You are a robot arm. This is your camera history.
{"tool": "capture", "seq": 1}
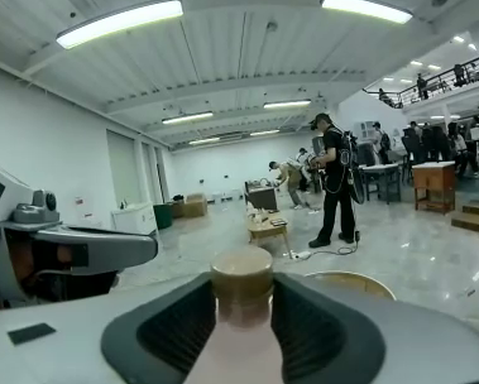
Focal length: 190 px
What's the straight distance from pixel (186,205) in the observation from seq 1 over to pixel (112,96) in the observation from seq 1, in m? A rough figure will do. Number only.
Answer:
3.6
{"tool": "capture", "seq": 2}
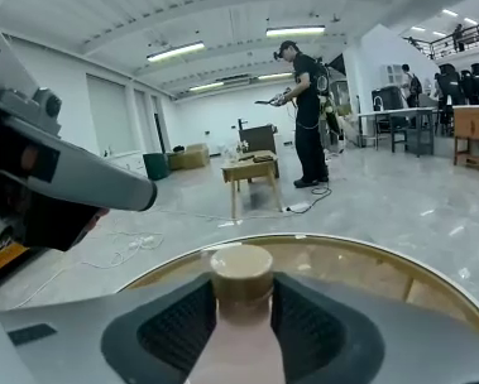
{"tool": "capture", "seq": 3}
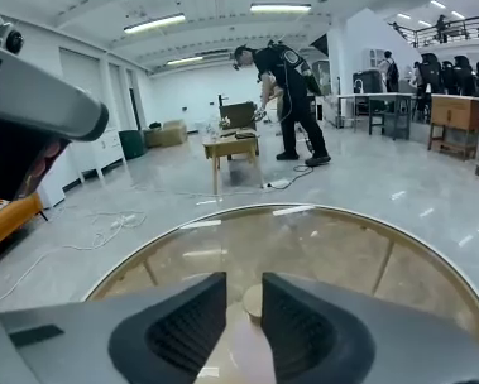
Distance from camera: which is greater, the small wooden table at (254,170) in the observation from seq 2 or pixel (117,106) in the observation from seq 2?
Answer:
pixel (117,106) in the observation from seq 2
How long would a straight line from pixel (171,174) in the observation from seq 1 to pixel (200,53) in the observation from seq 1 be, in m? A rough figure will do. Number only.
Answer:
3.8
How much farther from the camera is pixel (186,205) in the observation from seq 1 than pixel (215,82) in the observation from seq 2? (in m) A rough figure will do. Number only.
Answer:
1.0
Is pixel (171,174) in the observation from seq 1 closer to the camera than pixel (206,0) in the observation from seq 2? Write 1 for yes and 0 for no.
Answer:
0
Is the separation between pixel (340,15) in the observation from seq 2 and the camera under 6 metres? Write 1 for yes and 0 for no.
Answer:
1
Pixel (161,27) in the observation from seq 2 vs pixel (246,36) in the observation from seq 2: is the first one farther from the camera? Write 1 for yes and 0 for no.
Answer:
0
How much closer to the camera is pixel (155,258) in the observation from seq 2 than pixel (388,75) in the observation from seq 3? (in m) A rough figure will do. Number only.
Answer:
2.0
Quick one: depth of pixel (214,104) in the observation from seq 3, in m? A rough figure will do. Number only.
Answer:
4.9
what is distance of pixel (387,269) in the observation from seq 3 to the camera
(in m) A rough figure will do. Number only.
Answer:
0.3
